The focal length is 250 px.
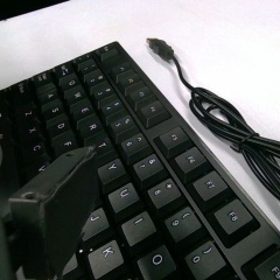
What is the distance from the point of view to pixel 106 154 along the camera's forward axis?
0.514ft

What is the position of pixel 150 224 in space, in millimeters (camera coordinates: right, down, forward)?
(5, 41, 122)

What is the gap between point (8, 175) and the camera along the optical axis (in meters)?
0.166

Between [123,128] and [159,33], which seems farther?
[159,33]

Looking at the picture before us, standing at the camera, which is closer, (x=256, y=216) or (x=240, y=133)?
(x=256, y=216)

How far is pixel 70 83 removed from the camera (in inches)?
8.36

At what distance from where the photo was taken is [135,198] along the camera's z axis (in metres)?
0.133

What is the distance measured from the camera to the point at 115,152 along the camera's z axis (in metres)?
0.156

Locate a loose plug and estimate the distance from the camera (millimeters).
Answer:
(159, 46), 242 millimeters

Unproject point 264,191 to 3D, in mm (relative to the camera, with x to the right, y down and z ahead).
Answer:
(72, 30, 138)

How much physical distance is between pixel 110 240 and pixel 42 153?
3.01 inches

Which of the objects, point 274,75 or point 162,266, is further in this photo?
point 274,75

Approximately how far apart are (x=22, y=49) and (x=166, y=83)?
0.598 ft

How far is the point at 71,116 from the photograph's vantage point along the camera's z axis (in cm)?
18.9

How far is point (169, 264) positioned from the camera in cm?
10.9

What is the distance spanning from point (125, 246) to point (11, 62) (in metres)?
0.249

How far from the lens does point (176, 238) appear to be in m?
0.114

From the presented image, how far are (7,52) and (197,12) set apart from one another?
0.220 m
